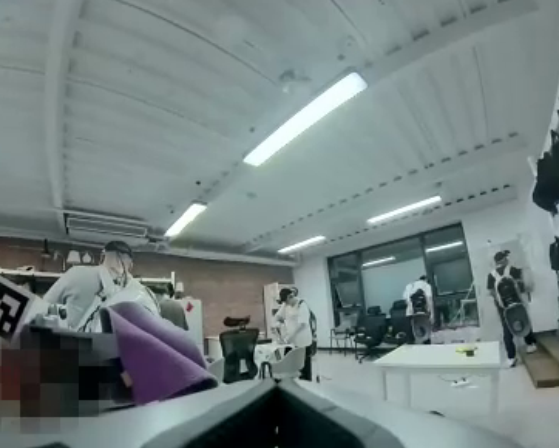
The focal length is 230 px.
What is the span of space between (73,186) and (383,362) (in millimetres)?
3988

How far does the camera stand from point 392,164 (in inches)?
115.88

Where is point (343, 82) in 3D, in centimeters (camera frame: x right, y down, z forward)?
(40.4, -92.7, 141.4)

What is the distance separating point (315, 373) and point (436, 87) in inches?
162.96

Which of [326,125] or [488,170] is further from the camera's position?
[488,170]

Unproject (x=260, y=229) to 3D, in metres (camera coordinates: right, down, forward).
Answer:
(-0.397, 0.105, 4.778)

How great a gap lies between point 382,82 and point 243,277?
445.5 centimetres

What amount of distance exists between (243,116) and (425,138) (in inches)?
79.76

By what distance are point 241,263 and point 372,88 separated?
4333 millimetres

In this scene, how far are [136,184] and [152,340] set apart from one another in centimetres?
322.4

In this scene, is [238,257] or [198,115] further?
[238,257]

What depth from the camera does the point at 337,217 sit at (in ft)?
13.108

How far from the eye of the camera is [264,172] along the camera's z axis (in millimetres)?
2979

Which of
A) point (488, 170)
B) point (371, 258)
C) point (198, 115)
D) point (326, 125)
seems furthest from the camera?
point (371, 258)

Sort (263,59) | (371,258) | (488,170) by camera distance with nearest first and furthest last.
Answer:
(263,59) → (488,170) → (371,258)

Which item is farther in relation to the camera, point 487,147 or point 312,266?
point 312,266

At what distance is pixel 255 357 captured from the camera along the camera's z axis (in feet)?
8.722

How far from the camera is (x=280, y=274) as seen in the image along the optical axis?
18.211 feet

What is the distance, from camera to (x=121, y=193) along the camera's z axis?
2959 mm

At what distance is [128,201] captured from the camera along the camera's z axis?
3.186 meters

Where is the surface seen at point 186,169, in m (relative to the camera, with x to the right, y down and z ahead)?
(-1.117, -0.682, 2.731)

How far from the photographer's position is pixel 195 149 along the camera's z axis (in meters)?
2.440

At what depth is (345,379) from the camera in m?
2.934
